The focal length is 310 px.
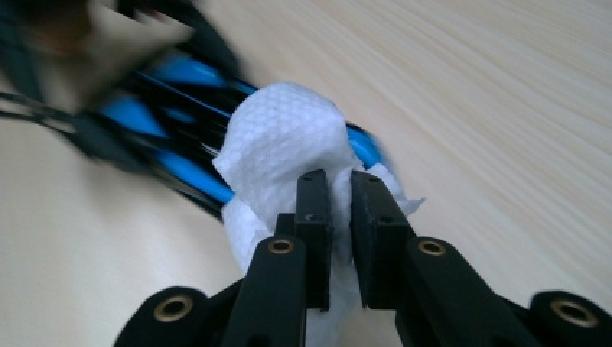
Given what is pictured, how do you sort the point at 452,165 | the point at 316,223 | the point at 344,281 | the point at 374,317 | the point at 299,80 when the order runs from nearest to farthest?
the point at 316,223
the point at 344,281
the point at 374,317
the point at 452,165
the point at 299,80

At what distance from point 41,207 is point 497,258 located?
216 mm

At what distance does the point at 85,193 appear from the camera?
0.16 metres

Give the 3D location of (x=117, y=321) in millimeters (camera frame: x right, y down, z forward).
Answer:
(-75, 59, 125)

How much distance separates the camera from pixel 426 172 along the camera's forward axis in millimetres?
158

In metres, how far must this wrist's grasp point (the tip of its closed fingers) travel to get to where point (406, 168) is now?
0.06

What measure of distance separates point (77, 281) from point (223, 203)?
0.07 metres

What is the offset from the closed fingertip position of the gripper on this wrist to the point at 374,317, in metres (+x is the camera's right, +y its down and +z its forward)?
(0.018, 0.049, 0.009)

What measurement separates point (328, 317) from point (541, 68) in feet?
0.69

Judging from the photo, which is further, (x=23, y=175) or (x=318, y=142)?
(x=23, y=175)

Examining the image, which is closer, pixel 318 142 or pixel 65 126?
pixel 318 142

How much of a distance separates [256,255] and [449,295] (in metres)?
0.04

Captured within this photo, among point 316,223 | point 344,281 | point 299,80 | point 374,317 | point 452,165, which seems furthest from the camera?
point 299,80

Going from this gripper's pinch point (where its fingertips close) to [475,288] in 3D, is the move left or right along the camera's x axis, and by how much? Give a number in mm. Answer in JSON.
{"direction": "right", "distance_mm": 21}

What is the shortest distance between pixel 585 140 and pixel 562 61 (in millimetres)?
69

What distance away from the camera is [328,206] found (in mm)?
78

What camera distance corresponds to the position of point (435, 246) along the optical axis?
0.07 meters

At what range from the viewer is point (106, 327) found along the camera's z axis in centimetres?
12.4

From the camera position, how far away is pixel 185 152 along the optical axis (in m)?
0.14

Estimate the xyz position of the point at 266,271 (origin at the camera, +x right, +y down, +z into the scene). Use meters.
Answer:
(-0.008, 0.019, 0.060)

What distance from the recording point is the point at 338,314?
0.296 ft

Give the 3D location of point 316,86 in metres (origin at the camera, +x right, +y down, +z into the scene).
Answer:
(0.007, -0.055, 0.198)

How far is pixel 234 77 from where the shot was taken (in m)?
0.16

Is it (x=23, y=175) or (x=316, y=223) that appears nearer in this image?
(x=316, y=223)

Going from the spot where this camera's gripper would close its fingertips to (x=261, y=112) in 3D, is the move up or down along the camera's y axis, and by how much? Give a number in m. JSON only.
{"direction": "up", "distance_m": 0.024}

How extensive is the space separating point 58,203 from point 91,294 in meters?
0.06

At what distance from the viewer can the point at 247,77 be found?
0.21m
